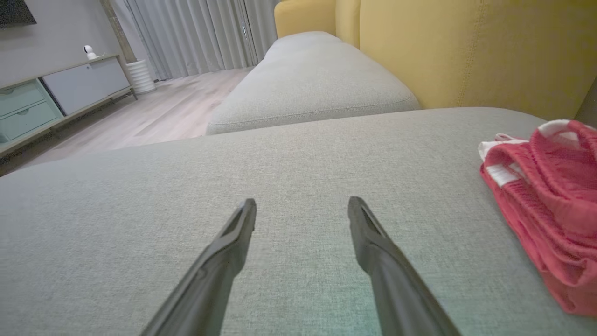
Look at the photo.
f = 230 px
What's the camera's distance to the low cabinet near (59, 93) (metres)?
1.758 m.
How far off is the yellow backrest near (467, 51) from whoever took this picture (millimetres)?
438 mm.
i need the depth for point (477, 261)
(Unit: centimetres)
15.0 cm.
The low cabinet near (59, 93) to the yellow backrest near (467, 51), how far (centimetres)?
266.2 cm.
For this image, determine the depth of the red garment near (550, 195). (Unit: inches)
5.0 in.
